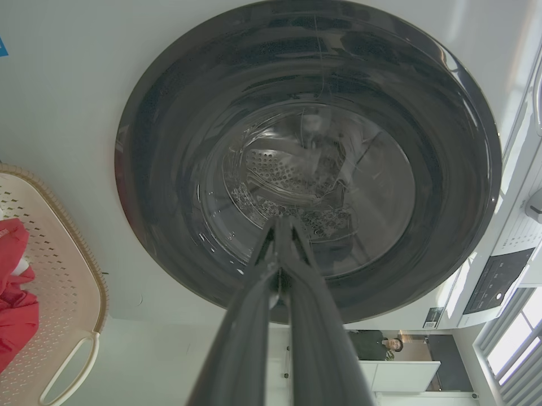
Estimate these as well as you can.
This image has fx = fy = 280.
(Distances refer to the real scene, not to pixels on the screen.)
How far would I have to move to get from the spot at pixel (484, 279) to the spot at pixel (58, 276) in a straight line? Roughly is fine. 71 cm.
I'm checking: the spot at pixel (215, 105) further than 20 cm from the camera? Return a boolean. True
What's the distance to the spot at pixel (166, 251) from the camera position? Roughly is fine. 44 cm.
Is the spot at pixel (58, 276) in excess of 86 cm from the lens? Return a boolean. False
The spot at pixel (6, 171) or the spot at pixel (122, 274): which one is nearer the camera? The spot at pixel (6, 171).
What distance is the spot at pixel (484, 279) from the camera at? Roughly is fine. 45 cm.
